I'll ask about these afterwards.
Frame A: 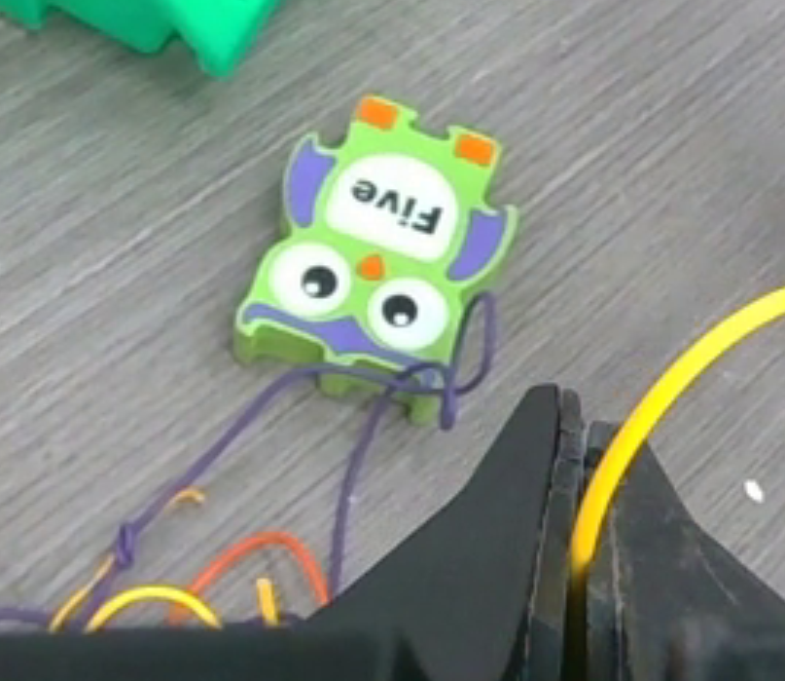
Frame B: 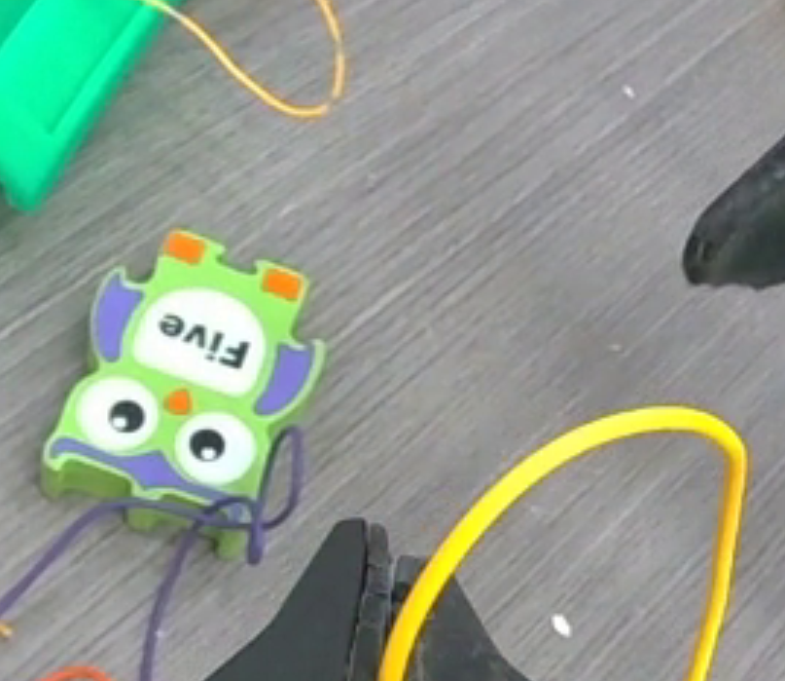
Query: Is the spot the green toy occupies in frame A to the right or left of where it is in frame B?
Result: right
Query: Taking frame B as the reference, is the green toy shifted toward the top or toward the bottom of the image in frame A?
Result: toward the top
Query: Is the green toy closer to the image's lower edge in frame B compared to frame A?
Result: yes
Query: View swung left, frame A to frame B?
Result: no
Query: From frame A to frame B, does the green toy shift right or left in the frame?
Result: left
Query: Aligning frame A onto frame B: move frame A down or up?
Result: down
